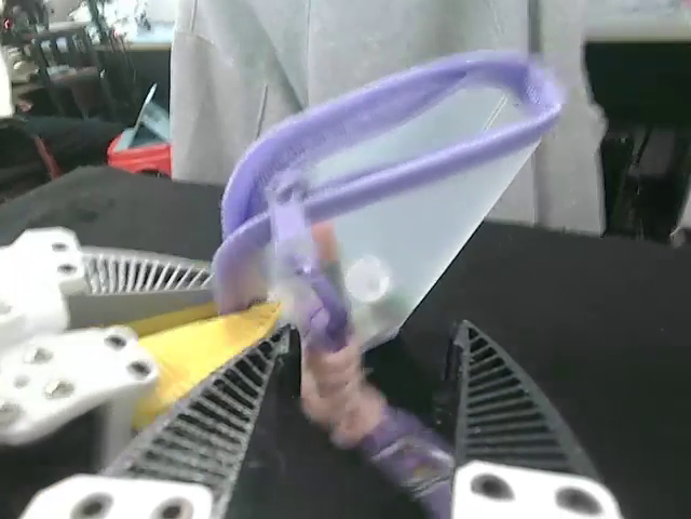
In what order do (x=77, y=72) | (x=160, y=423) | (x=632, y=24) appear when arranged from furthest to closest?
(x=77, y=72), (x=632, y=24), (x=160, y=423)

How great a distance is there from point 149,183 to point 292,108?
0.193 meters

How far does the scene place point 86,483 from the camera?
75mm

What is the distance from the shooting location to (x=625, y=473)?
0.231 meters

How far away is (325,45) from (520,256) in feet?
1.085

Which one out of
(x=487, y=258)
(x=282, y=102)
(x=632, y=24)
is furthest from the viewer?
(x=632, y=24)

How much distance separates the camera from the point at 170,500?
0.074 meters

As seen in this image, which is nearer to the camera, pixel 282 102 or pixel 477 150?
pixel 477 150

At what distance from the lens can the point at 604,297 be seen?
12.87 inches

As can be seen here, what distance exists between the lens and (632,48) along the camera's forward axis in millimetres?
1057

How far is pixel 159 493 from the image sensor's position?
0.243ft

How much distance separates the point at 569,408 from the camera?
0.263 meters

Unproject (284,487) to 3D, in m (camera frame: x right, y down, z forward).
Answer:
(-0.028, 0.117, 0.250)

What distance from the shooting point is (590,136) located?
0.522 metres

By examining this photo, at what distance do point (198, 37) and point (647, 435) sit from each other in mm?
559

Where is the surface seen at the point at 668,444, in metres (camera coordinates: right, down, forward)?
(0.161, 0.093, 0.239)

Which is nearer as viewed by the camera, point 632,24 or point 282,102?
point 282,102

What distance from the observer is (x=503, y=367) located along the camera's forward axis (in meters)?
0.107

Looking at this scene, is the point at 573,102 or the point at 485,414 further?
the point at 573,102

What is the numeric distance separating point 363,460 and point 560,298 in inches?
6.89

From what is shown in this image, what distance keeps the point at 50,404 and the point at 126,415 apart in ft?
0.059

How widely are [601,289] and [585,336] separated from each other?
0.163ft

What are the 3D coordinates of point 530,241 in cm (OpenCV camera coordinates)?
(15.2, -1.1, 38.9)
